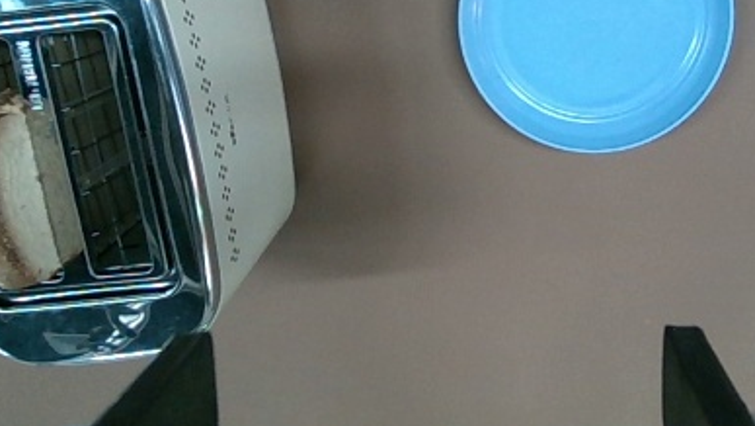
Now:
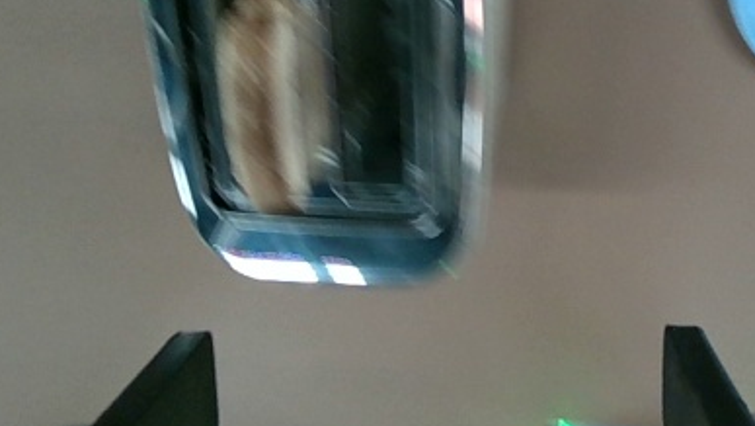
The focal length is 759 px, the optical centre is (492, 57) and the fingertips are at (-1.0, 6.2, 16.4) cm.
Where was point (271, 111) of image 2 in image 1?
out of view
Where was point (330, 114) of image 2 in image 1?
[73, 197]
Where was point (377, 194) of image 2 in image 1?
[126, 265]
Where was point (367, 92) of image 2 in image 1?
[112, 178]
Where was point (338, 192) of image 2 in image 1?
[90, 268]
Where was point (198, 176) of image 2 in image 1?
out of view
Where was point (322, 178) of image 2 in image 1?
[75, 258]
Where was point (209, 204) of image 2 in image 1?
out of view
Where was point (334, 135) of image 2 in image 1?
[78, 216]
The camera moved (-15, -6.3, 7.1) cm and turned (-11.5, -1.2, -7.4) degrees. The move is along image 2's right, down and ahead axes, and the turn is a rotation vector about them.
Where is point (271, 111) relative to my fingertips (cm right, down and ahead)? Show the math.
In image 1: out of view, so can't triangulate
Estimated depth ≈ 30.8 cm
Right of the camera = (x - centre x) * depth / focal length = (271 - 492) * 30.8 / 759 = -9.0 cm
Down from the camera = (y - centre y) * depth / focal length = (111 - 57) * 30.8 / 759 = 2.2 cm
Offset = (right, down, depth) - fingertips = (-9.0, 2.2, 30.8) - (-1.0, 6.2, 16.4) = (-8.0, -4.0, 14.4) cm
Between the fingers? no
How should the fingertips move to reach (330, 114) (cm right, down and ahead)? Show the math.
In image 1: (73, 197)
Lens distortion: small
Corrected for the turn = (73, 197) rotated by (11.5, 1.2, 7.4) degrees = (93, -10)
Shift in x = 93 - 330 = -237 px
Pixels from centre = 93 - 492 = -399 px
Depth = (focal length * move right - pixels from centre * move ahead) / shift = (759 * (-15) - (-399) * 7.1) / (-237) = (-11385 - (-2832.9)) / (-237) = -8552.1 / (-237) = 36.1 cm
Right of the camera = (x - centre x) * depth / focal length = (330 - 492) * 36.1 / 759 = -7.7 cm
Down from the camera = (y - centre y) * depth / focal length = (114 - 57) * 36.1 / 759 = 2.7 cm
Offset = (right, down, depth) - fingertips = (-7.7, 2.7, 36.1) - (-1.0, 6.2, 16.4) = (-6.7, -3.5, 19.7) cm
Between the fingers? no
